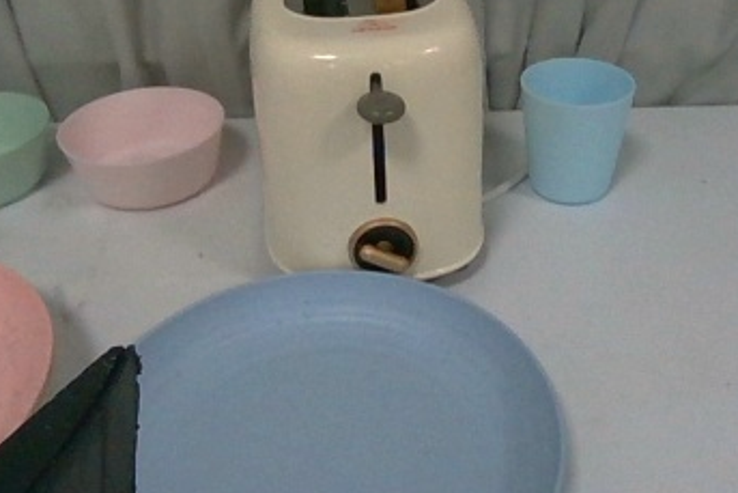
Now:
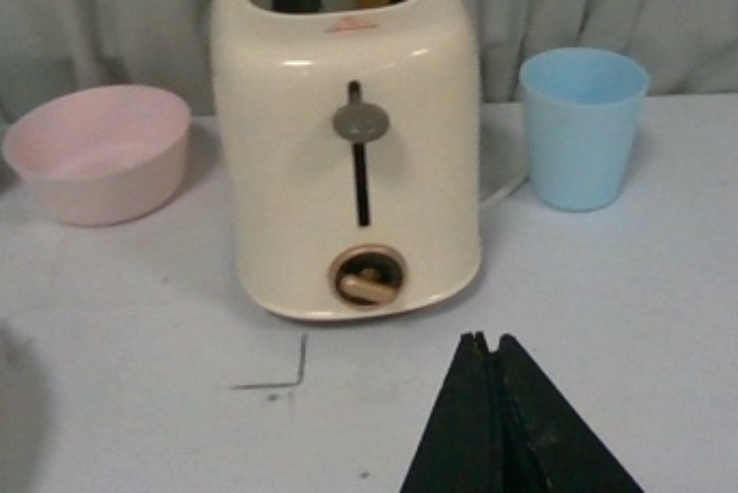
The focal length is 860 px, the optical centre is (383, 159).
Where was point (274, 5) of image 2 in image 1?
[305, 10]
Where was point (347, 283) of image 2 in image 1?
[365, 252]
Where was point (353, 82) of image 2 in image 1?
[375, 74]
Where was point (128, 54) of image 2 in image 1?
[168, 60]
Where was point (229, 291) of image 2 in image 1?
[258, 265]
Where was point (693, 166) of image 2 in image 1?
[679, 168]
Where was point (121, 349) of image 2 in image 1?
[163, 311]
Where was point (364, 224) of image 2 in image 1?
[381, 200]
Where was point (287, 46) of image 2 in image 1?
[317, 43]
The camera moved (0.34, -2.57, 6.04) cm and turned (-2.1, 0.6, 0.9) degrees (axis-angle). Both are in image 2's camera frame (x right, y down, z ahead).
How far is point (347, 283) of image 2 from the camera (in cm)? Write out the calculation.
Same point in image 1: (365, 252)
Lens distortion: small
With the camera's turn undone = (365, 252) rotated by (2.1, -0.6, -0.9) degrees = (357, 221)
Shift in y = 221 - 283 = -62 px
Pixels from centre = 221 - 159 = 62 px
Depth = (focal length · move down - pixels from centre · move ahead) / shift = (860 · (-2.57) - 62 · 6.04) / (-62) = (-2210.2 - 374.48) / (-62) = -2584.68 / (-62) = 41.7 cm
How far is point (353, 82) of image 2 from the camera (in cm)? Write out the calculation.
Same point in image 1: (375, 74)
Lens distortion: small
With the camera's turn undone = (375, 74) rotated by (2.1, -0.6, -0.9) degrees = (364, 42)
Shift in y = 42 - 82 = -40 px
Pixels from centre = 42 - 159 = -117 px
Depth = (focal length · move down - pixels from centre · move ahead) / shift = (860 · (-2.57) - (-117) · 6.04) / (-40) = (-2210.2 - (-706.68)) / (-40) = -1503.52 / (-40) = 37.6 cm
